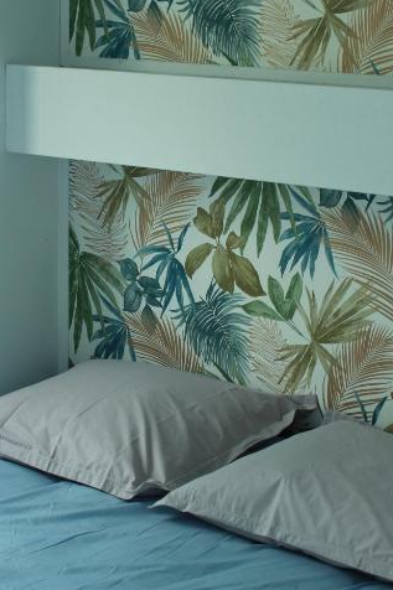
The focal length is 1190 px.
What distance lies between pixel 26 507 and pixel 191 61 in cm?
121

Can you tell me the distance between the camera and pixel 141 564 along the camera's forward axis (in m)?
2.34

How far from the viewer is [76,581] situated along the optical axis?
7.44 feet

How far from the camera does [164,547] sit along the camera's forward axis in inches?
95.2

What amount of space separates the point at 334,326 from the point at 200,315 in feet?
1.31

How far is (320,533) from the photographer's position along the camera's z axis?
2.34 meters

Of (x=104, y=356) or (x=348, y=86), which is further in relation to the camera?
(x=104, y=356)

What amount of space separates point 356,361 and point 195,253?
53 cm

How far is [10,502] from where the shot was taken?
8.54 feet

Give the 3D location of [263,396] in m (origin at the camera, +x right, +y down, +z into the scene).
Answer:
(0.17, 0.25, 2.93)

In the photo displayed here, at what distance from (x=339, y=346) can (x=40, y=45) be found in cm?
115

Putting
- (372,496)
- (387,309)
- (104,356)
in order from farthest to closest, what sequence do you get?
(104,356) → (387,309) → (372,496)

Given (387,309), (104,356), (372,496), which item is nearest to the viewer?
(372,496)

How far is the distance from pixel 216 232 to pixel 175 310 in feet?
0.85

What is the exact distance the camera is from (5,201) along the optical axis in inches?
125

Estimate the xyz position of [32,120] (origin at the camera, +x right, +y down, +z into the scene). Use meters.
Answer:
(-0.43, -0.45, 3.09)

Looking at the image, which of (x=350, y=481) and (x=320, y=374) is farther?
(x=320, y=374)

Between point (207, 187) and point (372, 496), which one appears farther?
point (207, 187)

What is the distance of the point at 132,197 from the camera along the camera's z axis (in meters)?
3.21

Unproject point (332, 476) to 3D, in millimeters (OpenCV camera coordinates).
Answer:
(281, 374, 2440)

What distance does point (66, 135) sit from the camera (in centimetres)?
304

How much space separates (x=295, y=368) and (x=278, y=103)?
70cm

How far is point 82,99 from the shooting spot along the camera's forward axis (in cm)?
300
